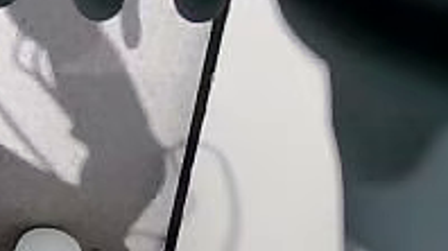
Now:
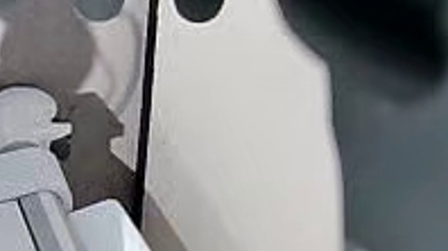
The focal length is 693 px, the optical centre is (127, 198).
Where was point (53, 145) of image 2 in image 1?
out of view
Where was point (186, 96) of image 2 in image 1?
out of view
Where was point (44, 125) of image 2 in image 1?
out of view
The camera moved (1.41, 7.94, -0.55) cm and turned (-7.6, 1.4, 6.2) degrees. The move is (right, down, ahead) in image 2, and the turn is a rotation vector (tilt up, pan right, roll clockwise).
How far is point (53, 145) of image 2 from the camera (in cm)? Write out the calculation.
Same point in image 1: out of view, so can't triangulate
Depth by eye ≈ 91.2 cm
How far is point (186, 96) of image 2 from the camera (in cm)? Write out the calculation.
Same point in image 1: out of view, so can't triangulate
Depth by eye ≈ 89.3 cm
